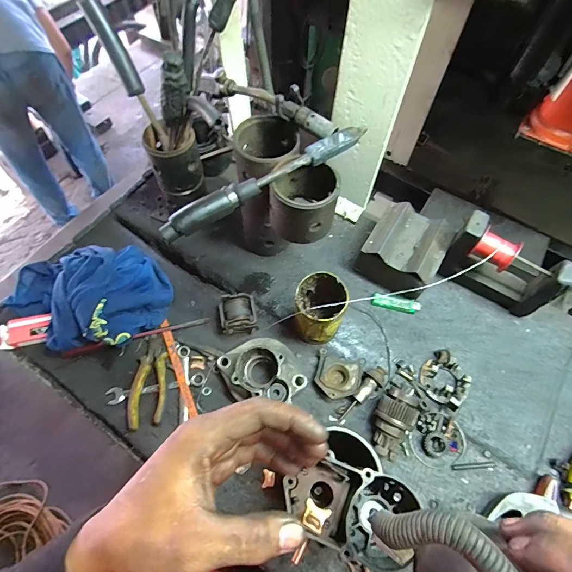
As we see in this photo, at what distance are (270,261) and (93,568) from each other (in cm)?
50.7

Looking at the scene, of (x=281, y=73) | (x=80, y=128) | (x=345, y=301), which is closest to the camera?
(x=345, y=301)

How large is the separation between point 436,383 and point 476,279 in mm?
200

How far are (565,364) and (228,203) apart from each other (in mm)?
595

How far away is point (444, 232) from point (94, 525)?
57.5 cm

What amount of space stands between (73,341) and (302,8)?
212.4 cm

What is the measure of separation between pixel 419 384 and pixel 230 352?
11.78 inches

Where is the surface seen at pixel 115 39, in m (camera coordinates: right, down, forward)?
(-0.239, -0.346, 0.498)

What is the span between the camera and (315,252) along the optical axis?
663 millimetres

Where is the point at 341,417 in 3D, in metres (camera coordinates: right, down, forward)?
(0.083, 0.196, 0.530)

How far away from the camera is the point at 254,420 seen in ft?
0.75

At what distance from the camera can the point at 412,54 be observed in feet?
1.85

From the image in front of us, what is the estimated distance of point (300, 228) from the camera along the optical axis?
1.520 feet

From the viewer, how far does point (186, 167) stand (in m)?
0.57

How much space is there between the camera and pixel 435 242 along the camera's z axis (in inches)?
22.43

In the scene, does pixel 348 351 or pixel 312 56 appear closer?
pixel 348 351

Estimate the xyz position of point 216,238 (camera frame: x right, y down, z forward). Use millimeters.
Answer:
(-134, -91, 678)

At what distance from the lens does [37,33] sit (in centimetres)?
125.6

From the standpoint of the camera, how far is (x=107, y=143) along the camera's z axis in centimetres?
245.4

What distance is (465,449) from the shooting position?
0.52m

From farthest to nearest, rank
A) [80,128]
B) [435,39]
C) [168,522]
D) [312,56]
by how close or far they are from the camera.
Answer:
[312,56]
[80,128]
[435,39]
[168,522]

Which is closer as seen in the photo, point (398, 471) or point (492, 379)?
point (398, 471)
